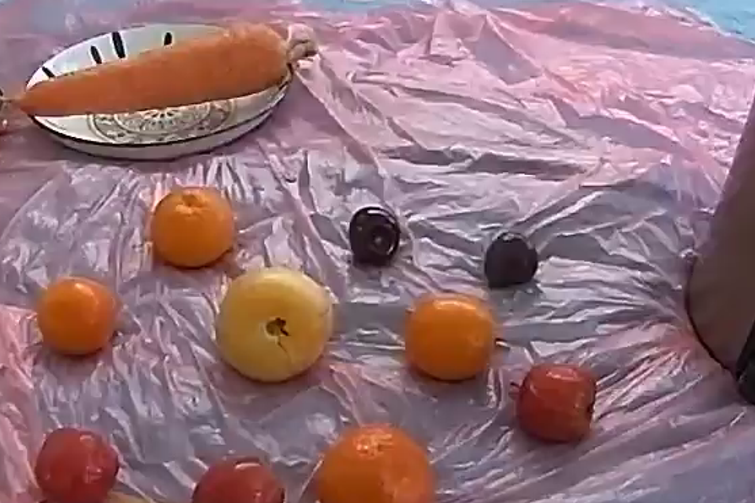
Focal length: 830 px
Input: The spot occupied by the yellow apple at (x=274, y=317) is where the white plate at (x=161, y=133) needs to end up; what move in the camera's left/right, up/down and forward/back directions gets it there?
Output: right: 8.6 centimetres; down: 12.3 centimetres; back: 16.9 centimetres
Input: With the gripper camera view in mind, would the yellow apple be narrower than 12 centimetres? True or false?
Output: true
